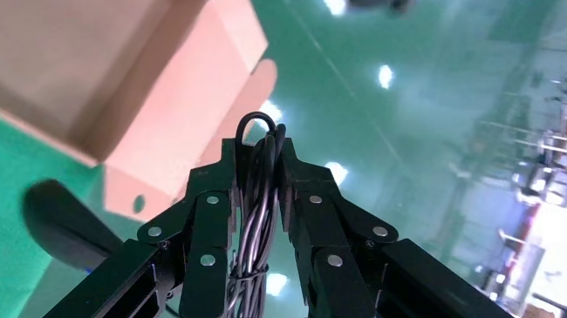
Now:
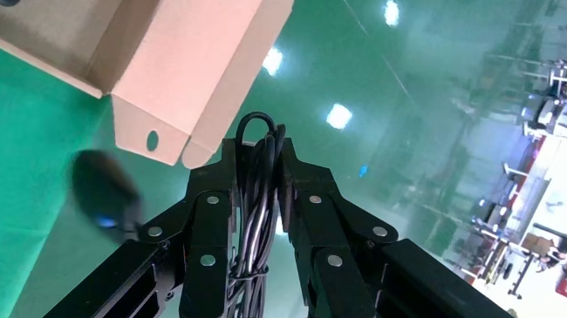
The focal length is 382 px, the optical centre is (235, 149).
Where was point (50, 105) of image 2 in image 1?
[48, 173]
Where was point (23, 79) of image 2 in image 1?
[27, 151]
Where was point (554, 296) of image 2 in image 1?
out of view
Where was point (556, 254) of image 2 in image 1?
out of view
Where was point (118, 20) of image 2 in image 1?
[115, 100]
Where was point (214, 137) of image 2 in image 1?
hidden
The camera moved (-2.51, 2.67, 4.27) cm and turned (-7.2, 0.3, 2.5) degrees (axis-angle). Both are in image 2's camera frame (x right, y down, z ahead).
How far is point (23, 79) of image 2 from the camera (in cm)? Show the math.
Match in image 1: (27, 151)
Lens distortion: small
With the camera's turn undone = (27, 151) rotated by (7.2, -0.3, -2.5) degrees = (22, 112)
Disparity in y = 112 − 79 = 33 px
Pixels from centre = 112 − 149 = -37 px
Depth = (focal length × move down − pixels from centre × move ahead) ÷ disparity = (382 × 2.67 − (-37) × 4.27) ÷ 33 = (1019.94 − (-157.99)) ÷ 33 = 1177.93 ÷ 33 = 35.7 cm
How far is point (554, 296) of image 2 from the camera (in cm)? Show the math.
Match in image 1: out of view, so can't triangulate
Estimated depth ≈ 380.3 cm
